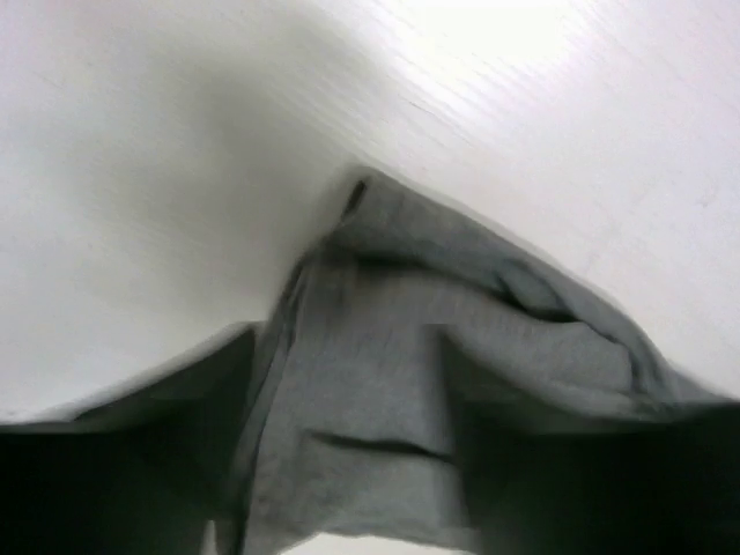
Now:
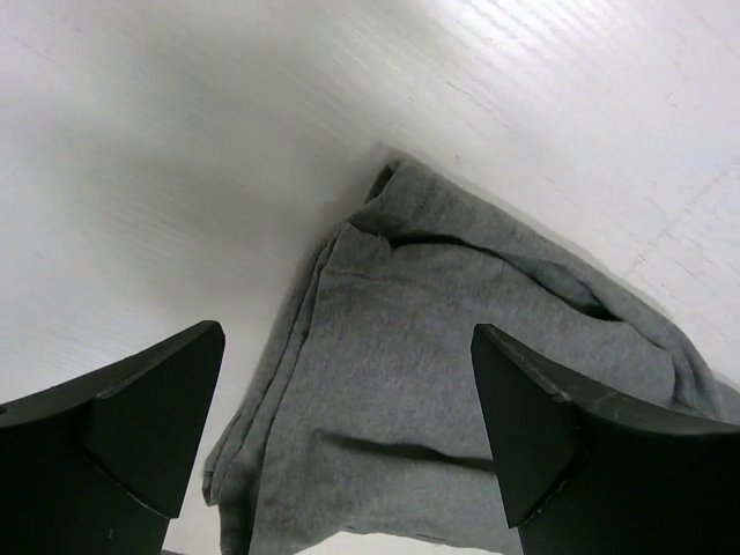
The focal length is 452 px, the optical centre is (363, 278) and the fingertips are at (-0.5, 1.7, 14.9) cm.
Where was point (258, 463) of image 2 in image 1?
[251, 465]
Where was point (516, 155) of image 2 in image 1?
[475, 167]
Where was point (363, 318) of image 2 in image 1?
[344, 323]
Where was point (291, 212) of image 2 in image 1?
[277, 222]
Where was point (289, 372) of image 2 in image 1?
[279, 373]
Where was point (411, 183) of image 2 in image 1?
[382, 197]
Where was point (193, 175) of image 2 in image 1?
[189, 189]
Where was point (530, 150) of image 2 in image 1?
[487, 162]
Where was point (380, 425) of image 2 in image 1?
[366, 423]
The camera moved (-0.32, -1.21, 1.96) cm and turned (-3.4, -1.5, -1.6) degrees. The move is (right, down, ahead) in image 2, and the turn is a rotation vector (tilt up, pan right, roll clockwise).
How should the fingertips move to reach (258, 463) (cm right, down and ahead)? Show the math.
In image 1: (251, 465)
Lens distortion: small
With the camera's turn undone = (251, 465) rotated by (3.4, 1.5, 1.6) degrees = (261, 430)
Shift in y = 430 - 463 = -33 px
Pixels from centre = 430 - 278 = 152 px
Depth = (focal length · move down - pixels from centre · move ahead) / shift = (452 · (-1.21) - 152 · 1.96) / (-33) = (-546.92 - 297.92) / (-33) = -844.84 / (-33) = 25.6 cm
Right of the camera = (x - centre x) · depth / focal length = (258 - 363) · 25.6 / 452 = -5.9 cm
Down from the camera = (y - centre y) · depth / focal length = (463 - 278) · 25.6 / 452 = 10.5 cm
From the fingertips = (right, down, depth) - fingertips = (-5.9, 10.5, 25.6) - (-0.5, 1.7, 14.9) = (-5.4, 8.8, 10.7) cm
Between the fingers? no
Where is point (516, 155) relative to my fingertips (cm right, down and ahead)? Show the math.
In image 1: (475, 167)
Lens distortion: small
With the camera's turn undone = (475, 167) rotated by (3.4, 1.5, 1.6) degrees = (493, 141)
Shift in x = 493 - 516 = -23 px
Pixels from centre = 493 - 363 = 130 px
Depth = (focal length · move right - pixels from centre · move ahead) / shift = (452 · (-0.32) - 130 · 1.96) / (-23) = (-144.64 - 254.8) / (-23) = -399.44 / (-23) = 17.4 cm
Right of the camera = (x - centre x) · depth / focal length = (516 - 363) · 17.4 / 452 = 5.9 cm
Down from the camera = (y - centre y) · depth / focal length = (155 - 278) · 17.4 / 452 = -4.7 cm
From the fingertips = (right, down, depth) - fingertips = (5.9, -4.7, 17.4) - (-0.5, 1.7, 14.9) = (6.4, -6.4, 2.5) cm
Between the fingers? no
